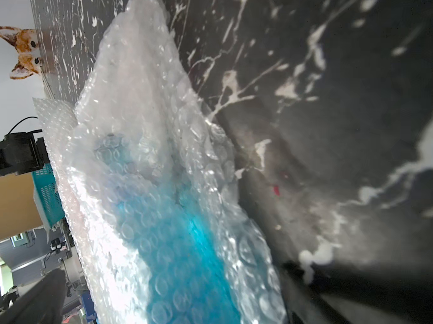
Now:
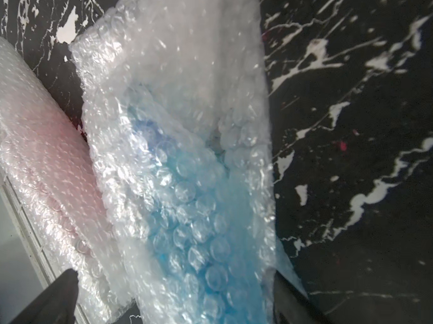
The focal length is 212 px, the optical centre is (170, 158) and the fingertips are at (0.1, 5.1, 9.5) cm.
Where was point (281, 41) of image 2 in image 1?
[202, 77]
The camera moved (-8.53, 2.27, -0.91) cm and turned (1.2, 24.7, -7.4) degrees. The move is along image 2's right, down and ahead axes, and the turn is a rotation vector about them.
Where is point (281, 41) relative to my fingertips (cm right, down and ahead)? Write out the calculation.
Same point in image 1: (202, 77)
Lens distortion: small
With the camera's turn undone = (202, 77) rotated by (-1.2, -24.7, 7.4) degrees = (119, 79)
Disparity in x = 119 - 281 = -162 px
Pixels from centre = 119 - 170 = -51 px
Depth = (focal length * move right - pixels from centre * move ahead) / disparity = (212 * (-8.53) - (-51) * (-0.91)) / (-162) = (-1808.36 - 46.41) / (-162) = -1854.77 / (-162) = 11.4 cm
Right of the camera ~ 5.9 cm
Down from the camera ~ -5.9 cm
From the fingertips = (right, down, depth) - fingertips = (5.9, -5.9, 11.4) - (0.1, 5.1, 9.5) = (5.8, -11.0, 1.9) cm
Between the fingers? no
